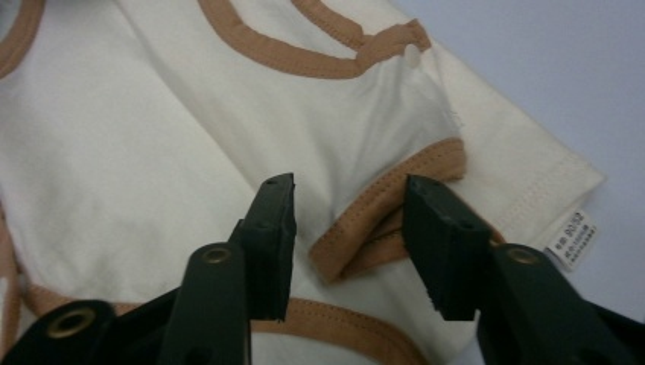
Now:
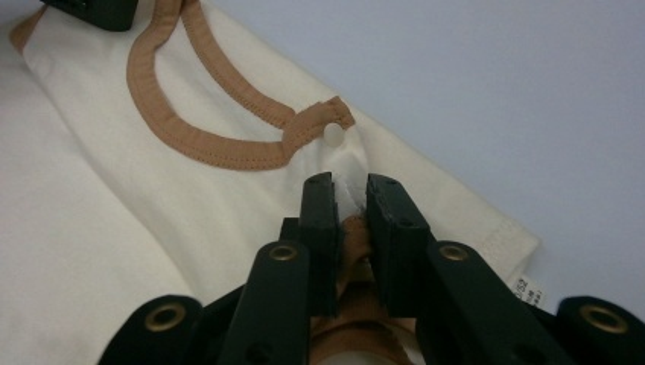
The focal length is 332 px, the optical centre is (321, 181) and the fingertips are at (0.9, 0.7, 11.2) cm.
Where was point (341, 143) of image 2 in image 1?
[418, 65]
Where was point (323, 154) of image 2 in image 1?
[402, 71]
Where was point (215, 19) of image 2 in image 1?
out of view
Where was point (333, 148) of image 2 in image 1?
[412, 68]
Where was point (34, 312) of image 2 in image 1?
[111, 199]
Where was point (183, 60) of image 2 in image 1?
out of view
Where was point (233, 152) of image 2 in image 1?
[303, 61]
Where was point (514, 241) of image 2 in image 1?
[578, 174]
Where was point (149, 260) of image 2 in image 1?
[213, 163]
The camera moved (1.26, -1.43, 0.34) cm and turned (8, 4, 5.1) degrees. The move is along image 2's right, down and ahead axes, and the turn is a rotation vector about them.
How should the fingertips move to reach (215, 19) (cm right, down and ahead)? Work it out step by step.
Same point in image 1: out of view, so can't triangulate
Depth by eye ≈ 18.6 cm
Right of the camera = (x − centre x) × depth / focal length = (215 − 321) × 18.6 / 332 = -5.9 cm
Down from the camera = (y − centre y) × depth / focal length = (19 − 181) × 18.6 / 332 = -9.1 cm
Offset = (right, down, depth) − fingertips = (-5.9, -9.1, 18.6) − (0.9, 0.7, 11.2) = (-6.8, -9.8, 7.4) cm
Between the fingers? no
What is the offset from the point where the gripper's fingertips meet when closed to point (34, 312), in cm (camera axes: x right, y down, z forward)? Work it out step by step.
Same point in image 1: (111, 199)
Lens distortion: small
With the camera's turn undone = (111, 199) rotated by (-8, -4, -5.1) degrees = (77, 269)
Disparity in x = 77 − 34 = 43 px
Pixels from centre = 77 − 321 = -244 px
Depth = (focal length × move right − pixels from centre × move ahead) / disparity = (332 × 1.26 − (-244) × 0.34) / 43 = (418.32 − (-82.96)) / 43 = 501.28 / 43 = 11.7 cm
Right of the camera = (x − centre x) × depth / focal length = (34 − 321) × 11.7 / 332 = -10.1 cm
Down from the camera = (y − centre y) × depth / focal length = (312 − 181) × 11.7 / 332 = 4.6 cm
Offset = (right, down, depth) − fingertips = (-10.1, 4.6, 11.7) − (0.9, 0.7, 11.2) = (-11.0, 3.9, 0.5) cm
Between the fingers? no
